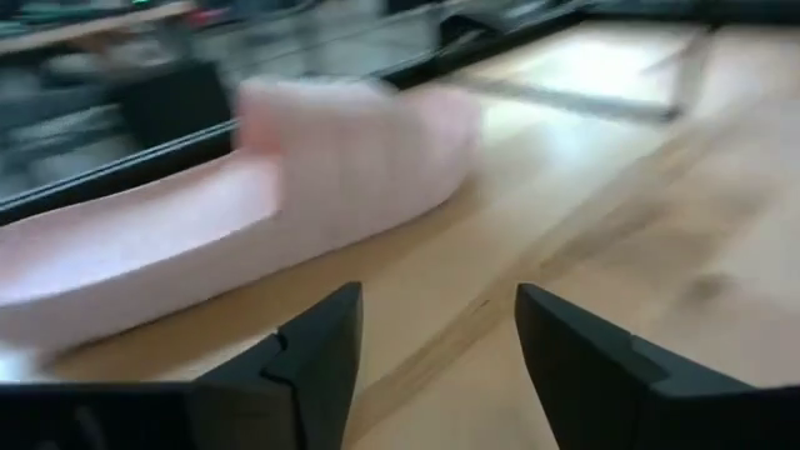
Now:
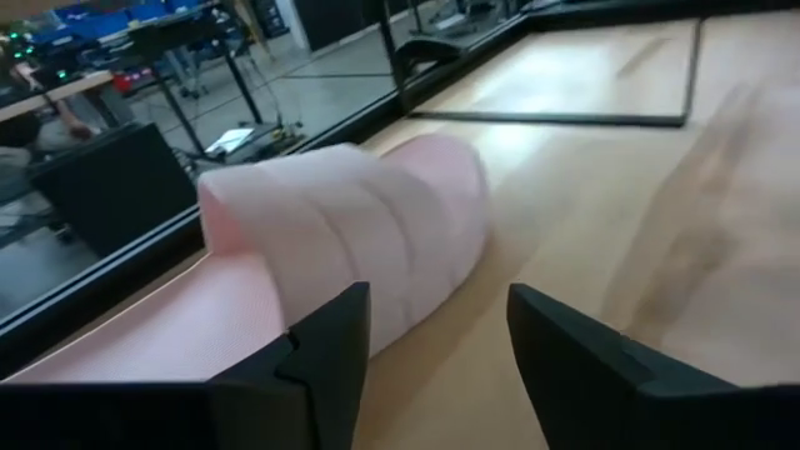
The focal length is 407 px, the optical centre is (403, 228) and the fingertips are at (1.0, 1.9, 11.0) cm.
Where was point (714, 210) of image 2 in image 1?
[662, 189]
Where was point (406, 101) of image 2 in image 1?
[443, 64]
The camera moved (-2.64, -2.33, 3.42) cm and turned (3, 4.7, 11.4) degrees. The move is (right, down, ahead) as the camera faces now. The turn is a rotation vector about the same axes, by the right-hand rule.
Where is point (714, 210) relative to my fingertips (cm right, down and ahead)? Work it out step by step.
Match in image 1: (662, 189)
Lens distortion: small
With the camera's turn undone = (662, 189) rotated by (-3, -4.7, -11.4) degrees = (606, 167)
Disparity in x = 606 − 714 = -108 px
Pixels from centre = 606 − 403 = 203 px
Depth = (focal length × move right − pixels from centre × move ahead) / disparity = (407 × (-2.64) − 203 × 3.42) / (-108) = (-1074.48 − 694.26) / (-108) = -1768.74 / (-108) = 16.4 cm
Right of the camera = (x − centre x) × depth / focal length = (714 − 403) × 16.4 / 407 = 12.5 cm
Down from the camera = (y − centre y) × depth / focal length = (210 − 228) × 16.4 / 407 = -0.7 cm
Offset = (right, down, depth) − fingertips = (12.5, -0.7, 16.4) − (1.0, 1.9, 11.0) = (11.5, -2.6, 5.4) cm
Between the fingers? no
